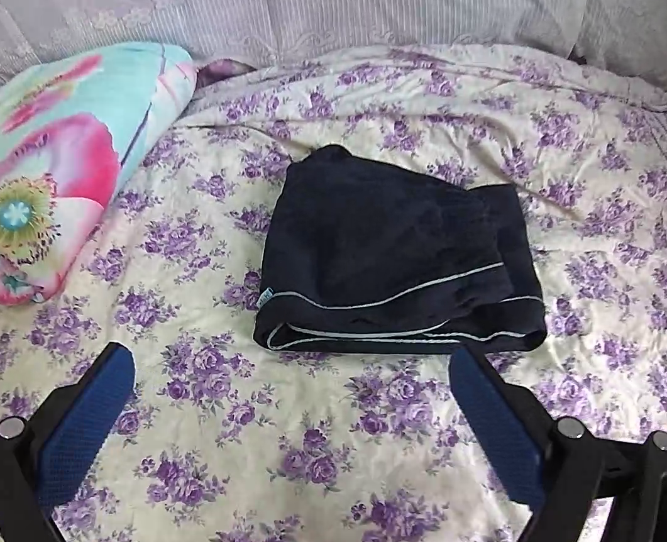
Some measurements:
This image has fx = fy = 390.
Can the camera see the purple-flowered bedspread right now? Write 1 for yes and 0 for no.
1
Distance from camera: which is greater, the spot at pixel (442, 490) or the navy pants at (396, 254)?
navy pants at (396, 254)
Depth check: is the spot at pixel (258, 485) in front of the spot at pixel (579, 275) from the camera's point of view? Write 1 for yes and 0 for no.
1
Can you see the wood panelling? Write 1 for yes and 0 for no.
0
